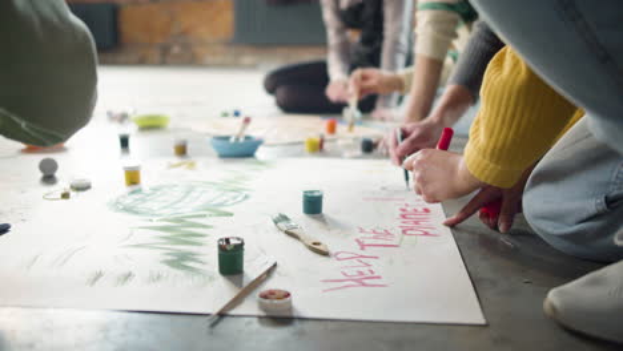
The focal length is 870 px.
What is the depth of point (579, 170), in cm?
125.6
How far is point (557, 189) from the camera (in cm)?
128.1
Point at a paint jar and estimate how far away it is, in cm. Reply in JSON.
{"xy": [230, 255], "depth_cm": 116.1}
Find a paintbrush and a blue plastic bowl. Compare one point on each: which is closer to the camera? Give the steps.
Paintbrush: at (241, 294), depth ≈ 111.7 cm
Blue plastic bowl: at (236, 146), depth ≈ 196.5 cm
Depths: 111.7 < 196.5
Closer to the camera: paintbrush
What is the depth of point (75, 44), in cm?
108.9
